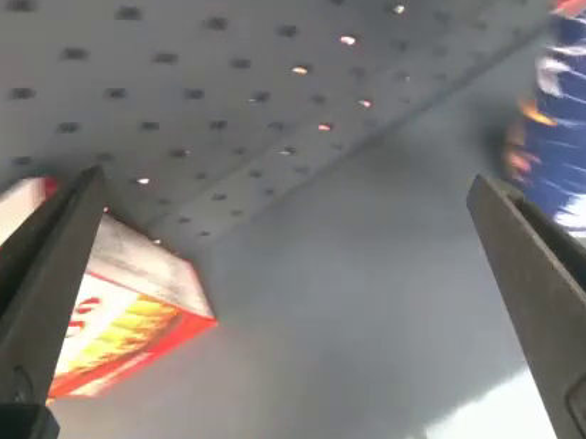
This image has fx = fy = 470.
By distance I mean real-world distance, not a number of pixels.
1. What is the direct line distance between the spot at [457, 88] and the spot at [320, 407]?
A straight line from the spot at [457, 88] to the spot at [320, 407] would be 20.1 cm long.
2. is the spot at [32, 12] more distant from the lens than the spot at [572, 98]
no
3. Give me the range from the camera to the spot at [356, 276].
The distance from the camera to the spot at [356, 276] is 25.9 cm.
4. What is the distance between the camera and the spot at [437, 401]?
Relative to the camera, the spot at [437, 401] sits at a depth of 22.7 cm.
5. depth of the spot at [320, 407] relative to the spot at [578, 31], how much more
With the spot at [578, 31] set to zero depth, the spot at [320, 407] sits at 8.4 cm.
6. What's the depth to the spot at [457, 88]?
The spot at [457, 88] has a depth from the camera of 29.0 cm.
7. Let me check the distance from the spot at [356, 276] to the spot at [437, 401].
distance from the spot at [356, 276] to the spot at [437, 401] is roughly 7.2 cm
